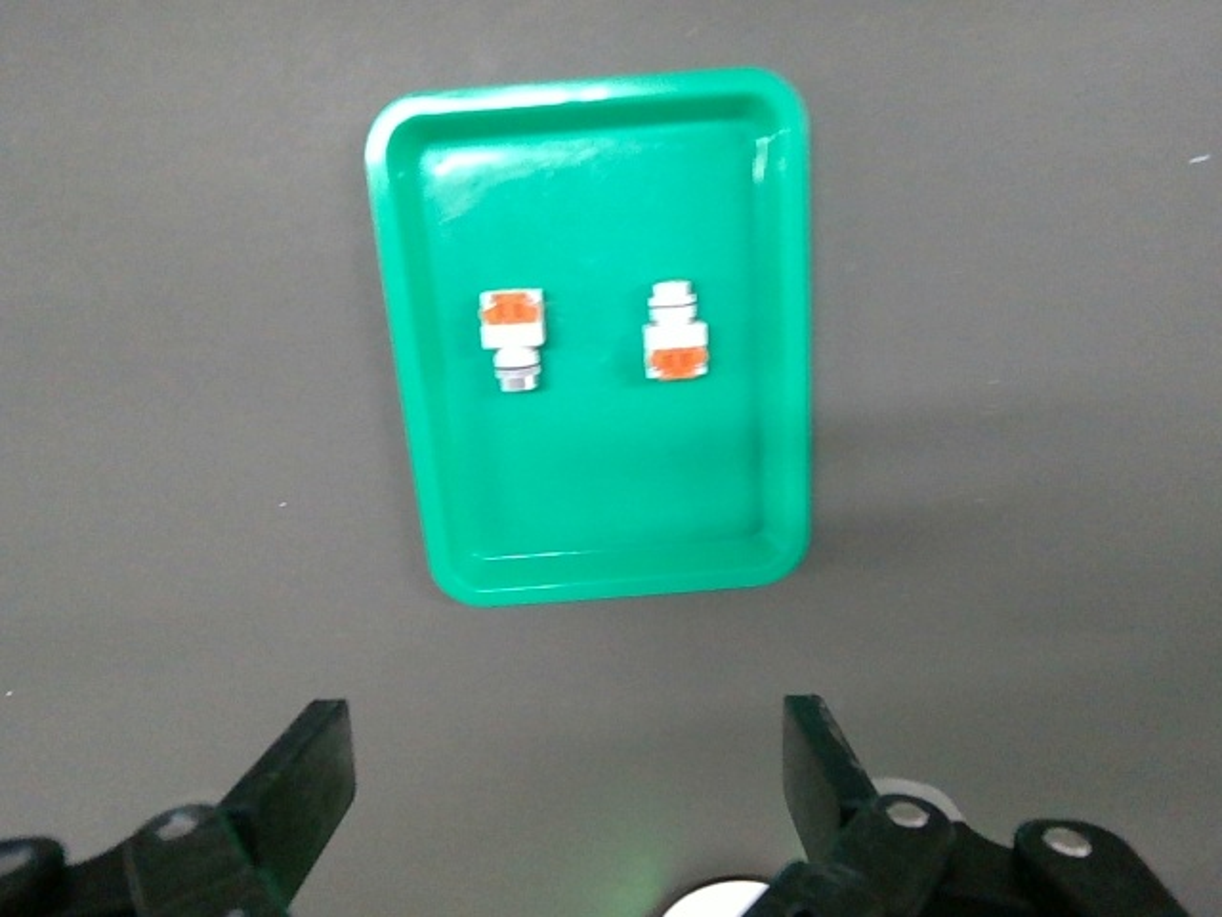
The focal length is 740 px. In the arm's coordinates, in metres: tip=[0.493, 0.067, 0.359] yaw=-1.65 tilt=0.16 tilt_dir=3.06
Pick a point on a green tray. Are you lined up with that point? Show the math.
Green tray: at (608, 482)
Where the gripper would land: (601, 425)
Gap right in the picture ~ 0.003 m
Gap up in the picture ~ -0.041 m
Picture right, in the arm's axes = (cos(yaw), sin(yaw)) = (cos(-1.65), sin(-1.65)) = (-0.079, -0.997)
Picture up, in the arm's axes = (-sin(yaw), cos(yaw)) = (0.997, -0.079)
Move = gap right * picture right + gap up * picture up = 0.003 * (-0.079, -0.997) + (-0.041) * (0.997, -0.079) = (-0.041, 0.000) m
Target = tip + move = (0.493, 0.067) + (-0.041, 0.000) = (0.452, 0.067) m
Length of the move = sqrt((-0.041)**2 + 0.000**2) = 0.041 m
Lined up (within 0.02 m)? 0.041 >= 0.02, so no
